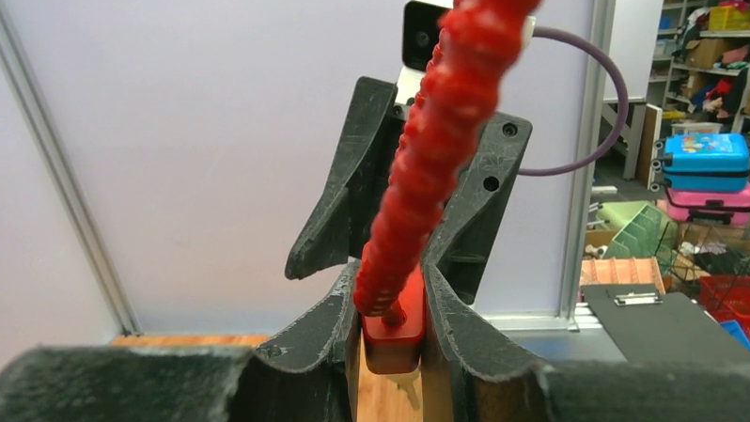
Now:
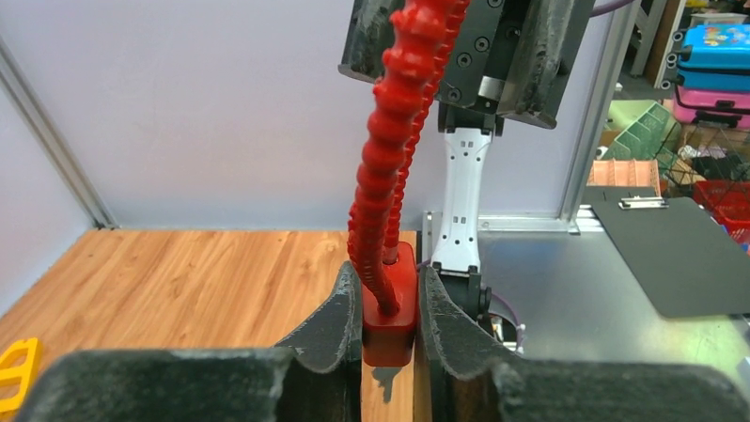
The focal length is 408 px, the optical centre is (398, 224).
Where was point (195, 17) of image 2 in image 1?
[234, 152]
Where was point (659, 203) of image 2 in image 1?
[653, 299]
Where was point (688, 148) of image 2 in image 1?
[687, 244]
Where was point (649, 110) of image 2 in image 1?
[642, 211]
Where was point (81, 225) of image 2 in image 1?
[110, 332]
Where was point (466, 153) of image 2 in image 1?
hidden
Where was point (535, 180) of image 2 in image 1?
[531, 281]
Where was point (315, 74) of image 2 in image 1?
hidden
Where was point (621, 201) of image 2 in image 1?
[616, 298]
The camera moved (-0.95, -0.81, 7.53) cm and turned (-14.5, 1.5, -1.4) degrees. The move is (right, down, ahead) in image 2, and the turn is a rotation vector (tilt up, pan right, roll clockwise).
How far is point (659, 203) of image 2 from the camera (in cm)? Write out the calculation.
Match in image 1: (653, 299)
Lens distortion: small
Corrected for the turn = (653, 299) rotated by (14.5, -1.5, 1.4) degrees = (634, 200)
Parallax in x = 634 - 659 = -25 px
Pixels from centre = 634 - 398 = 236 px
Depth = (focal length * move right - pixels from centre * move ahead) / parallax = (408 * (-0.95) - 236 * 7.53) / (-25) = (-387.6 - 1777.08) / (-25) = -2164.68 / (-25) = 86.6 cm
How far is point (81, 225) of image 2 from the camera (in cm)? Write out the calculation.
Match in image 1: (110, 332)
Lens distortion: small
Corrected for the turn = (110, 332) rotated by (14.5, -1.5, 1.4) degrees = (102, 220)
Parallax in x = 102 - 81 = 21 px
Pixels from centre = 102 - 398 = -296 px
Depth = (focal length * move right - pixels from centre * move ahead) / parallax = (408 * (-0.95) - (-296) * 7.53) / 21 = (-387.6 - (-2228.88)) / 21 = 1841.28 / 21 = 87.7 cm
